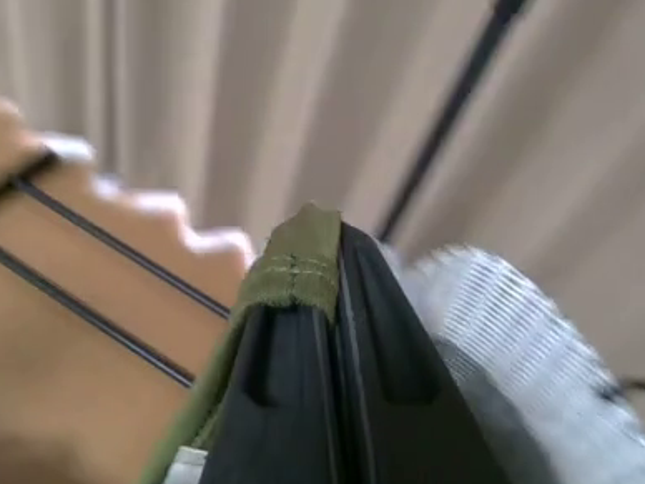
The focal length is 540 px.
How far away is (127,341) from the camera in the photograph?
0.881 meters

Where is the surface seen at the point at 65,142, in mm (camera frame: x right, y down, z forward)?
(-521, -202, 1062)

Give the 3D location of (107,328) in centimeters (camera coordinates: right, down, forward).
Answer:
(-36.6, 14.7, 88.8)

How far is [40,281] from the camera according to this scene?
913 mm

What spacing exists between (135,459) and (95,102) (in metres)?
0.655

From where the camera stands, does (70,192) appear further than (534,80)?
Yes

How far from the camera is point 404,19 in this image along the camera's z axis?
27.49 inches

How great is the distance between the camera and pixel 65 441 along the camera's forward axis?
76.3 cm

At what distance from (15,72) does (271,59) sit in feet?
1.831

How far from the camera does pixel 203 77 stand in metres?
0.876

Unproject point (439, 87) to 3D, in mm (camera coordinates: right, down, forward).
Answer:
(154, -205, 740)

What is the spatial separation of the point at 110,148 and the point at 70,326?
0.393 metres

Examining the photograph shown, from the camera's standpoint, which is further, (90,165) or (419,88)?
(90,165)

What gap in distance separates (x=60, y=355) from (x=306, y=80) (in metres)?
0.588

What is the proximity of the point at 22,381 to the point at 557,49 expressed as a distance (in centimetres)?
87.8

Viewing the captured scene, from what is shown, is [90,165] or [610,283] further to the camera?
[90,165]

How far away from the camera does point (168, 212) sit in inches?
42.85

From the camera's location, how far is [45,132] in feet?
3.468

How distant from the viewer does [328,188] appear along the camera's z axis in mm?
933

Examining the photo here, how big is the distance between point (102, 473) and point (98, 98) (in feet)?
2.179

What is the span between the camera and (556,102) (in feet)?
2.297
